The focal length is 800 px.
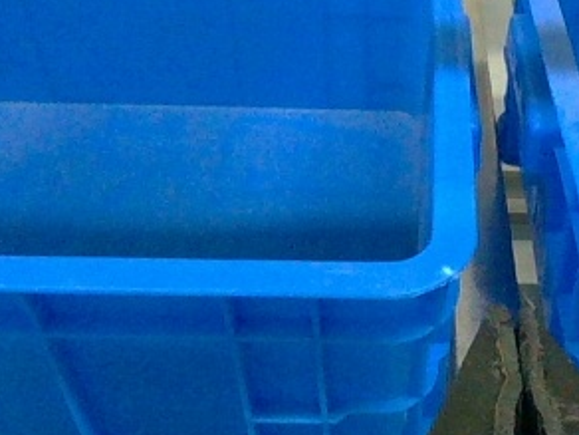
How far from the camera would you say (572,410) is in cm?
7.7

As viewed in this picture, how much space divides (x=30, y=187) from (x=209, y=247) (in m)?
0.138

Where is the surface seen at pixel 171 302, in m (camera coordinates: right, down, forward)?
(-0.036, 0.027, 0.264)

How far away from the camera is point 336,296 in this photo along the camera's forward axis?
241 millimetres

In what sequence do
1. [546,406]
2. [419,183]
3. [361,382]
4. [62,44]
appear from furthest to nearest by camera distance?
1. [62,44]
2. [419,183]
3. [361,382]
4. [546,406]

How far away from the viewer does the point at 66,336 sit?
0.276 metres

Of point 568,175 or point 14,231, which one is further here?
point 14,231

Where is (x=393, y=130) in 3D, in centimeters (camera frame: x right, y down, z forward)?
(7.6, -6.4, 57.2)

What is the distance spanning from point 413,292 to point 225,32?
1.181 feet

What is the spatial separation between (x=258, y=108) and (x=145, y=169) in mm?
94

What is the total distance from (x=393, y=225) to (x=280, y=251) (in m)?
0.073

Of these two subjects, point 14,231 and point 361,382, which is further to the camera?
point 14,231

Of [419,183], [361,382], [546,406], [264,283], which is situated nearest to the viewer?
[546,406]

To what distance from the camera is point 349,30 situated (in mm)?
539

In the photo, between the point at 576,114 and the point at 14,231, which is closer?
the point at 576,114

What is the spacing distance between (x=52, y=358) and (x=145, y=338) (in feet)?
0.105

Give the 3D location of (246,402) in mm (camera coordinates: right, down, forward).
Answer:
(-14, 65, 295)

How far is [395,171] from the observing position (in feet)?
1.777

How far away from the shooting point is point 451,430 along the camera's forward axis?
3.01 inches

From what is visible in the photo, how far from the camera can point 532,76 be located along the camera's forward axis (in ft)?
1.165

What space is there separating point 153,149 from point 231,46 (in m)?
0.091

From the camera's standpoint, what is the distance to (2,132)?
609mm

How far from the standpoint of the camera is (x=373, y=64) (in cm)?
55.4
